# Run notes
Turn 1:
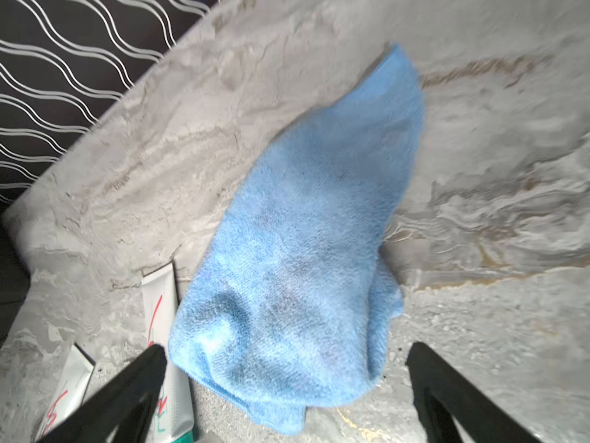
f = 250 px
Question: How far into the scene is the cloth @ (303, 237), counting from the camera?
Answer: I'd say 181 millimetres.

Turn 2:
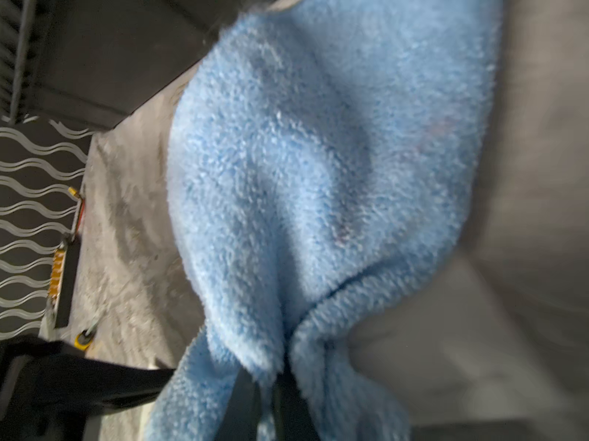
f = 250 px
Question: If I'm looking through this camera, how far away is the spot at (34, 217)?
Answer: Looks like 447 millimetres.

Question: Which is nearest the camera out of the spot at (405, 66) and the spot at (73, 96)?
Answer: Closer: the spot at (405, 66)

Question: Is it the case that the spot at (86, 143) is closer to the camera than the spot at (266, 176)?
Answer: No.

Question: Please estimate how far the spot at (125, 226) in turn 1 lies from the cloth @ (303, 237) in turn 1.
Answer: ~234 millimetres

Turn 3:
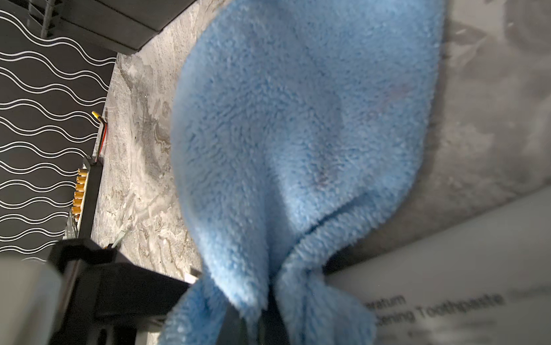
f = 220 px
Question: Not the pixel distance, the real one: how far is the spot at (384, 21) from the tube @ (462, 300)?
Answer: 101 millimetres or so.

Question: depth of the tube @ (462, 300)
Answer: About 82 millimetres from the camera.

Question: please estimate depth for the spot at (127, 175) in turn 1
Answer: The spot at (127, 175) in turn 1 sits about 298 millimetres away.

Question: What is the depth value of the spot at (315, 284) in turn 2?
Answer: Close to 91 millimetres.

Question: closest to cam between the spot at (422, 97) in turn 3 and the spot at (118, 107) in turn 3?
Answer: That's the spot at (422, 97) in turn 3.

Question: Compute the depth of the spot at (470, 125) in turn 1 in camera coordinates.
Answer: The spot at (470, 125) in turn 1 sits about 170 millimetres away.

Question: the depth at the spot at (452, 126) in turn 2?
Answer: Estimated at 78 millimetres.

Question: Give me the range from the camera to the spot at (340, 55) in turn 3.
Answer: I'd say 100 millimetres.

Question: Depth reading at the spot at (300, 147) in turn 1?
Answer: Somewhere near 200 millimetres.

